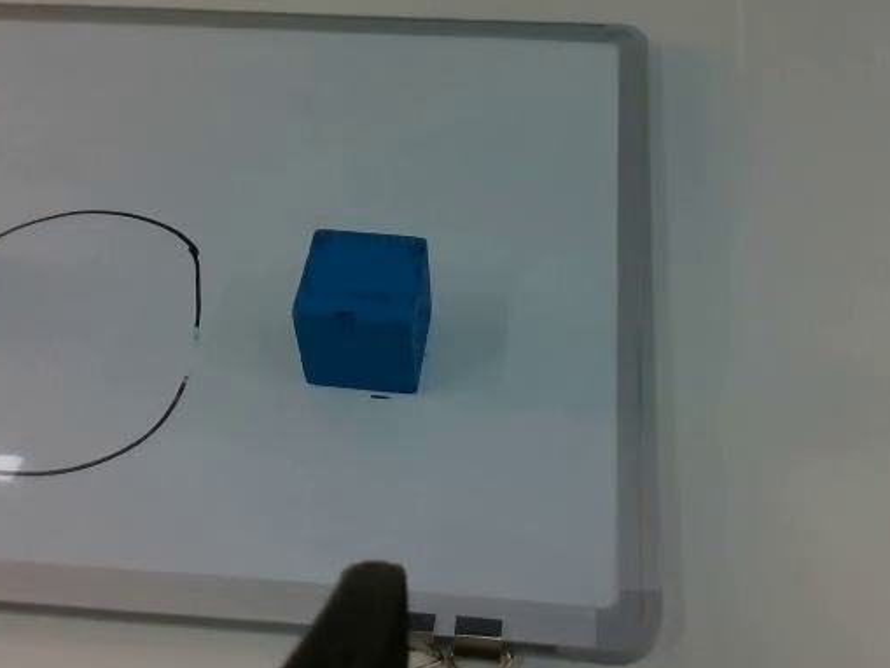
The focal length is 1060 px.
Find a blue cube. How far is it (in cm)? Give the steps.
Pixel: (362, 312)
Edges: (355, 389), (368, 234)
Size in pixels = √((368 − 355)² + (389 − 234)²) = 156 px
True size ≈ 6.7 cm
Distance from the camera = focal length × true size / size in pixels = 1060 × 6.7 / 156 = 45.5 cm
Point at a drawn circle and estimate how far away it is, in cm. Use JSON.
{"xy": [55, 340], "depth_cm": 49.1}
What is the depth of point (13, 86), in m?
0.615
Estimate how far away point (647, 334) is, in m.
0.482
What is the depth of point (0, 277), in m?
0.518
